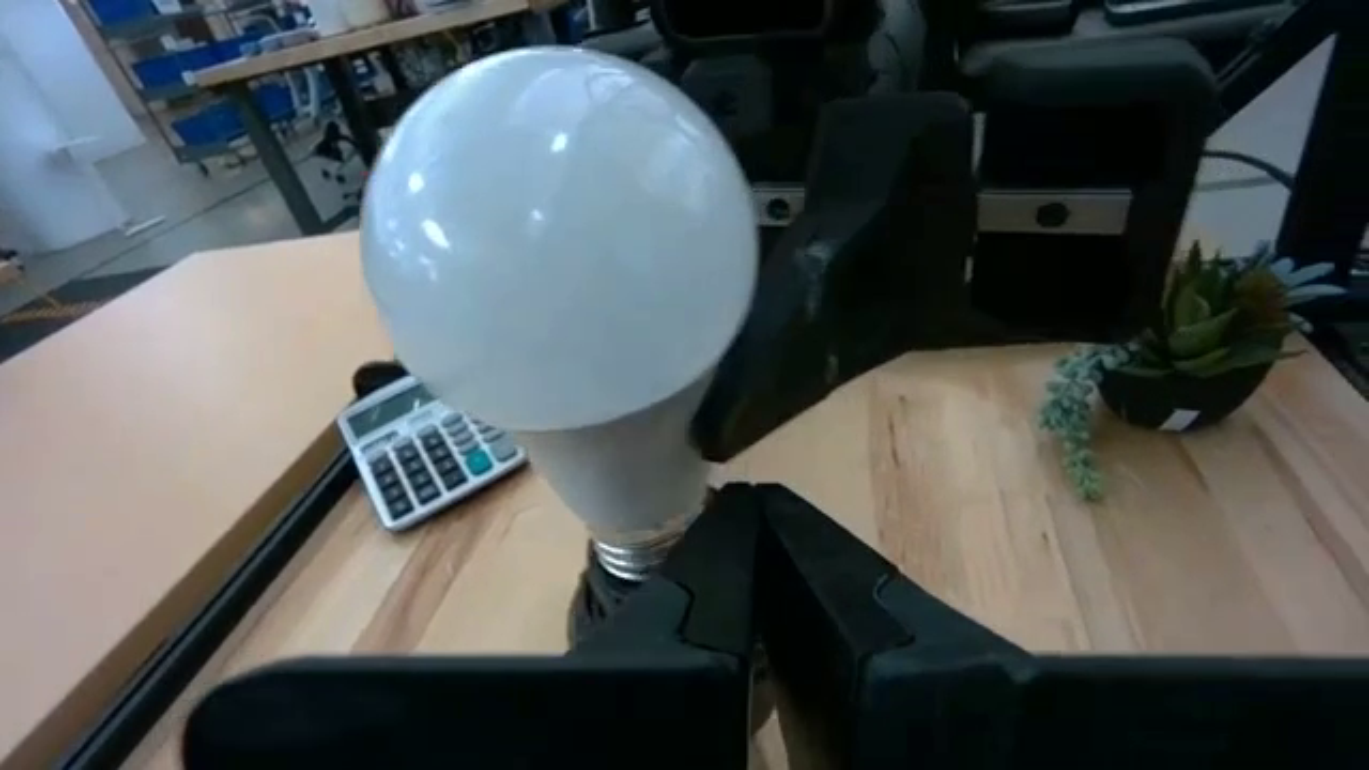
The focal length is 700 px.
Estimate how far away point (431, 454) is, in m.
0.56
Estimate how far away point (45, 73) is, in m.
4.30
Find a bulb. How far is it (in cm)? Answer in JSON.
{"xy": [563, 253], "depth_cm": 8.8}
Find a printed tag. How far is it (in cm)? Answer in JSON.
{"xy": [1181, 418], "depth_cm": 42.5}
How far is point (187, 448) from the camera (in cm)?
69.2
